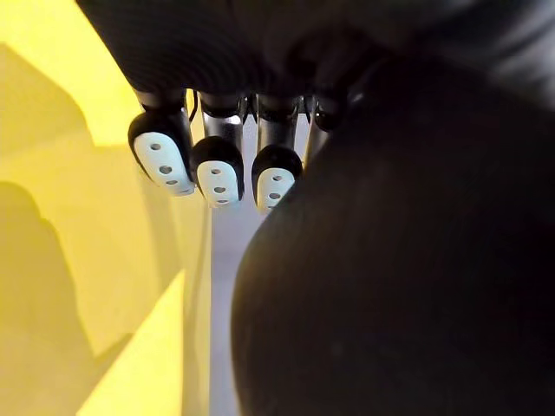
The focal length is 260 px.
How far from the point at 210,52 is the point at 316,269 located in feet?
0.197

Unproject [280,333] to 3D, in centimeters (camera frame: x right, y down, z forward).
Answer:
(-0.1, 2.9, 6.5)

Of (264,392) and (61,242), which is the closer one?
(264,392)

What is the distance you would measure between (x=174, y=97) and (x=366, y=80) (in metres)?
0.063

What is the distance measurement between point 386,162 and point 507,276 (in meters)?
0.033

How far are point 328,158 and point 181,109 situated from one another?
0.061 metres

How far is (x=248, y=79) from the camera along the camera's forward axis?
74 millimetres

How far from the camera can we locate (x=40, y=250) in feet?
0.279

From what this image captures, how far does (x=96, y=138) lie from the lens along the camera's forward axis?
115mm

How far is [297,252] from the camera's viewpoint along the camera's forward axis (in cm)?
7.0

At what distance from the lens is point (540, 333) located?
0.135 feet

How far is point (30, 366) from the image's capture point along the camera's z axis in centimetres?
7.9

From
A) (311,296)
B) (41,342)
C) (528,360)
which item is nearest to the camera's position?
(528,360)

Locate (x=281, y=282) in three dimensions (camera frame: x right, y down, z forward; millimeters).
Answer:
(-1, 17, 70)

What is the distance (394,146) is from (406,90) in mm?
14

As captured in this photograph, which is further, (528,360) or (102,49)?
(102,49)

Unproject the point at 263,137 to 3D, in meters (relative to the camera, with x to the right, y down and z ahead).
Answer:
(-0.009, -0.034, 0.111)

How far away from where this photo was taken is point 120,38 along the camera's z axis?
2.48 inches

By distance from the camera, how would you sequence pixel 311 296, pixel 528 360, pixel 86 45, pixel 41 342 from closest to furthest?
pixel 528 360 → pixel 311 296 → pixel 41 342 → pixel 86 45

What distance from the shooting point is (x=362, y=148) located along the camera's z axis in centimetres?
6.8

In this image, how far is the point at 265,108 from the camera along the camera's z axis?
0.317ft

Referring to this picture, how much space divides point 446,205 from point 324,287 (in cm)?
3.2

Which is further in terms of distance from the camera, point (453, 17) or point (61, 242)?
point (61, 242)
